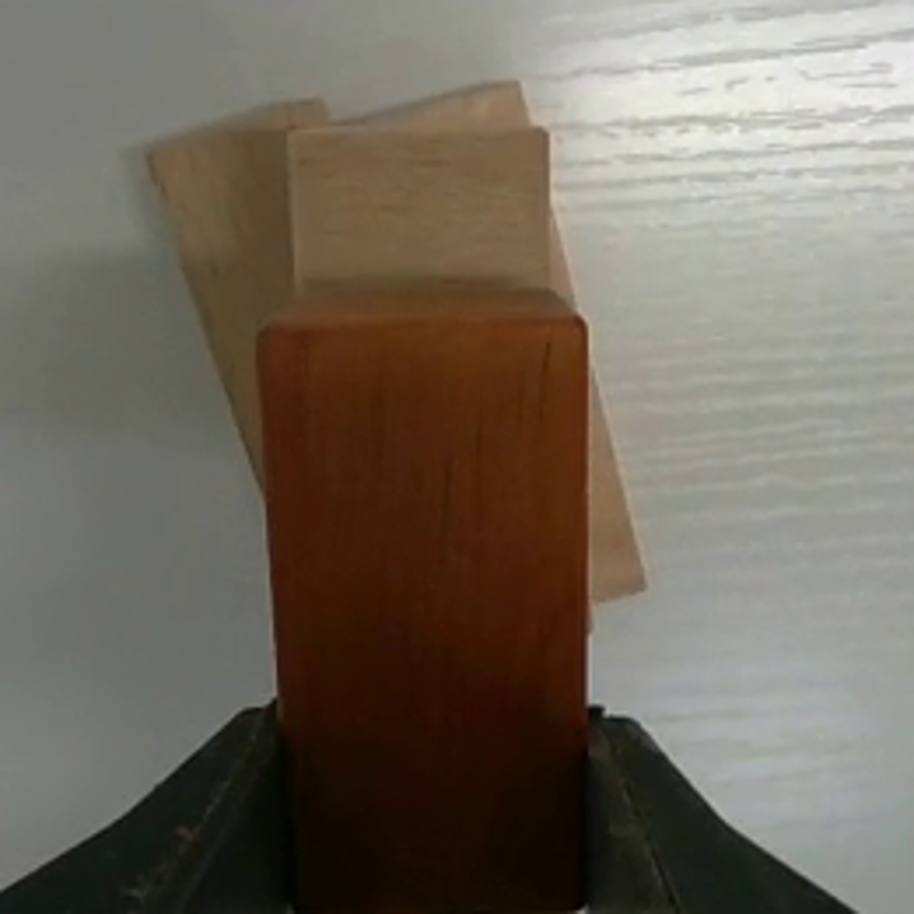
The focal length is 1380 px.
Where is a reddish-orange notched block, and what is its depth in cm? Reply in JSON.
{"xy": [421, 411], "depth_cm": 12.6}
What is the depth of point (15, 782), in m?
0.23
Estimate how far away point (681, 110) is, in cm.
19.6
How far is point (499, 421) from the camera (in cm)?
12.7
